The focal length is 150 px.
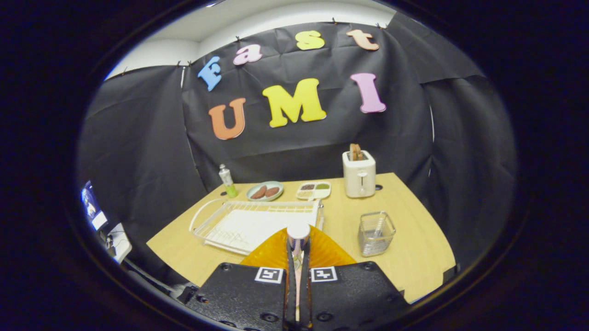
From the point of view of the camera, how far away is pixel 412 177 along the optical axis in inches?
32.52

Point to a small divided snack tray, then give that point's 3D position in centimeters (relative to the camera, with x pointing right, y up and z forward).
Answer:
[314,190], at (7.2, -11.3, 69.6)

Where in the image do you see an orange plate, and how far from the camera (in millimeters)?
(328, 252), 87 millimeters

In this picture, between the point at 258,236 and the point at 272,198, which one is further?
the point at 272,198

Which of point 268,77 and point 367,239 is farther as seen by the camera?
point 268,77

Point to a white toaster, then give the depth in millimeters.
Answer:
(359,173), 536 millimeters

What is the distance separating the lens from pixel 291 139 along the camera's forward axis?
34.48 inches

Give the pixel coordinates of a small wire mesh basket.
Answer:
(376, 234)

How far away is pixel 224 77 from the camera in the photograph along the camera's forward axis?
2.488ft

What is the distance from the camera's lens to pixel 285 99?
0.801 metres

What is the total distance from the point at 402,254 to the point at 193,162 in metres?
1.349

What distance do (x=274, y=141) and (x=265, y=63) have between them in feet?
2.112

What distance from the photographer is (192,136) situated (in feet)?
2.906

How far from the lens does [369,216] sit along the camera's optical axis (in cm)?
34.0

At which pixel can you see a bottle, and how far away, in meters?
[228,180], 0.714 meters

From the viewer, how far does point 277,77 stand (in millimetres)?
748

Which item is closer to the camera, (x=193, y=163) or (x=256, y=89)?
(x=256, y=89)

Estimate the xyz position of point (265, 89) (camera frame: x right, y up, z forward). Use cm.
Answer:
(-21.1, 57.6, 78.6)

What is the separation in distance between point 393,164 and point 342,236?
2.350ft

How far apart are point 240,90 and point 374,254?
1.149 metres

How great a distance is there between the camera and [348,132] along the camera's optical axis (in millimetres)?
810

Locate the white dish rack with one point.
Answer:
[239, 225]

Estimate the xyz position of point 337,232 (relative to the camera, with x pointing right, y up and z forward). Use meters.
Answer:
(0.116, -0.221, 0.401)
